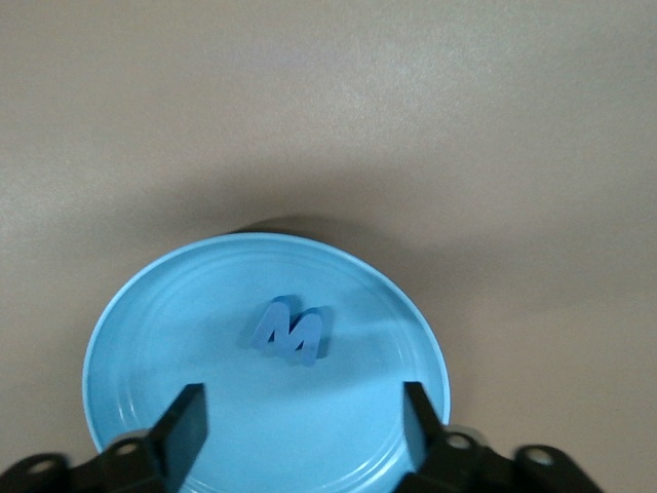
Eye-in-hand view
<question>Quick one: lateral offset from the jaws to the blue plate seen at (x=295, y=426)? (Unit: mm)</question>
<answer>left 10 millimetres</answer>
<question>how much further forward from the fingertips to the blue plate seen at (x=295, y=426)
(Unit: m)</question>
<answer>0.07 metres</answer>
